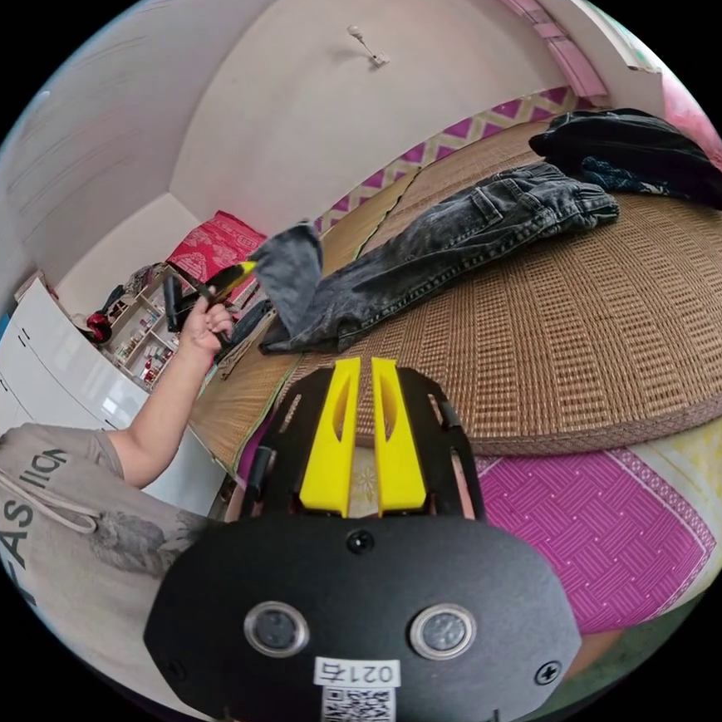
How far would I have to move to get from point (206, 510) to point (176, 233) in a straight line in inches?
approx. 144.5 inches
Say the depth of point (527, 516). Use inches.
approx. 4.9 inches
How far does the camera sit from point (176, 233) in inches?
approx. 97.6 inches
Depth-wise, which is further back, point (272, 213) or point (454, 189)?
point (272, 213)
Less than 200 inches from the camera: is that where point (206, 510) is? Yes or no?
yes
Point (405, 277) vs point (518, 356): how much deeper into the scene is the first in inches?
approx. 6.3 inches
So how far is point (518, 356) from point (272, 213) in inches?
approx. 122.0 inches
